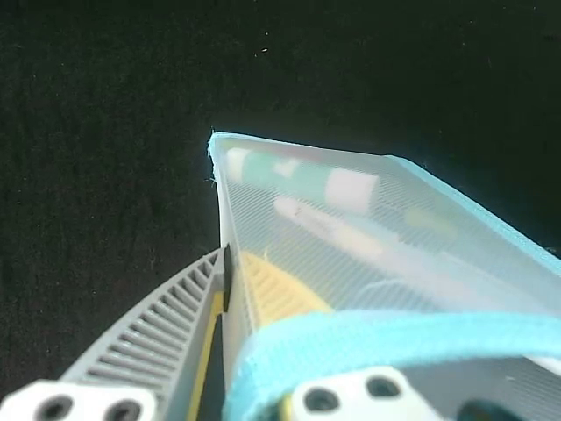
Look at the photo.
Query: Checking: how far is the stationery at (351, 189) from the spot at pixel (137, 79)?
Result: 134 mm
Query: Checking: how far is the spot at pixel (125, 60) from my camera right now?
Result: 225 mm
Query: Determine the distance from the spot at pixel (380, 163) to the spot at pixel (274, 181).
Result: 65 mm
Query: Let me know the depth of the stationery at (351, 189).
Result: 214 mm
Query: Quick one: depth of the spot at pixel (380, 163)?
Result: 230 mm
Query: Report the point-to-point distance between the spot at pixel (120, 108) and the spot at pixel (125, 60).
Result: 27 mm
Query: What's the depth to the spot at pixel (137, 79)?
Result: 226 mm
